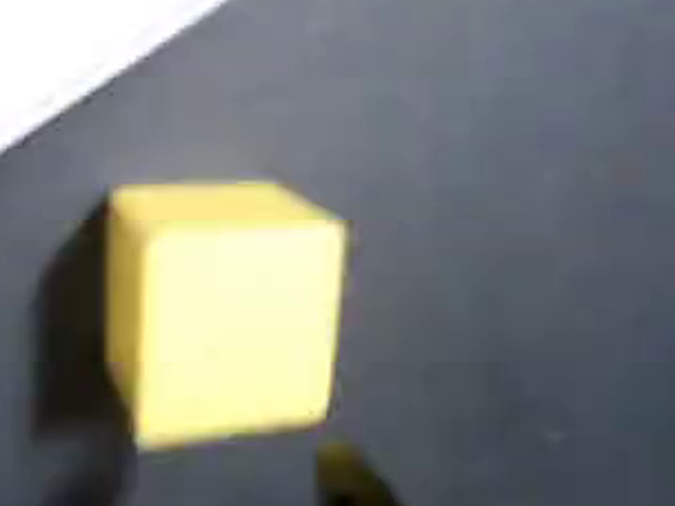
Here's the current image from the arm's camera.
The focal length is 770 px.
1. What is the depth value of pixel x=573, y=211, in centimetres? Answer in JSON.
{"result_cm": 13.6}
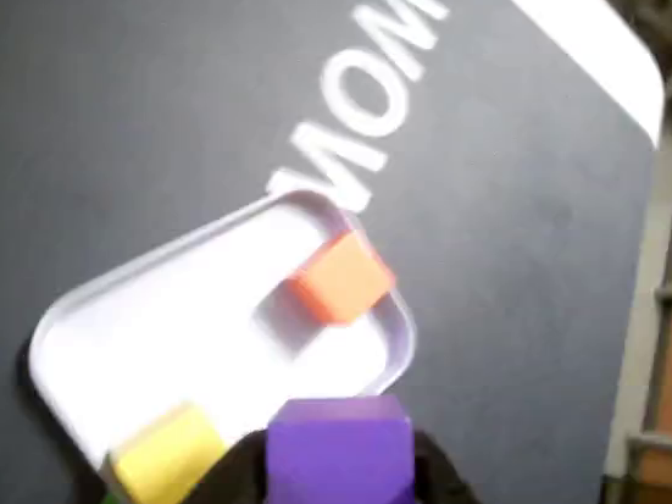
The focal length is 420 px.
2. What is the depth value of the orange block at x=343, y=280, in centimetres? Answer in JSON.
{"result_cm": 14.0}
